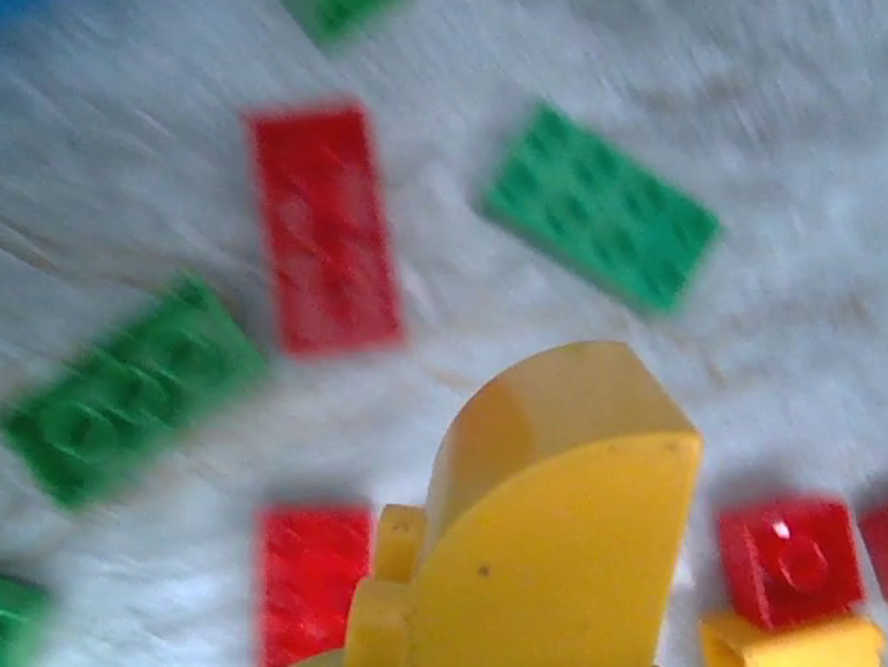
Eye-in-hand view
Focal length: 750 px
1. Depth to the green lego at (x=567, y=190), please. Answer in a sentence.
From where the picture was taken, the green lego at (x=567, y=190) is about 20.4 centimetres away.
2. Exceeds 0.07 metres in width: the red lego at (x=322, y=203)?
nope
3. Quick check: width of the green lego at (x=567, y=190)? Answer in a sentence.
The estimated width of the green lego at (x=567, y=190) is 3.4 centimetres.
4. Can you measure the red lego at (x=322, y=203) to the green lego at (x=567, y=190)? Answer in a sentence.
In the real scene, the red lego at (x=322, y=203) and the green lego at (x=567, y=190) are separated by 6.6 centimetres, point to point.
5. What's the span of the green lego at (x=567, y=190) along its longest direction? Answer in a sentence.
In real life, the green lego at (x=567, y=190) is about 6.0 centimetres long.
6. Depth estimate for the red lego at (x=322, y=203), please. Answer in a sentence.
Measured from the camera, the red lego at (x=322, y=203) is 19.4 centimetres away.
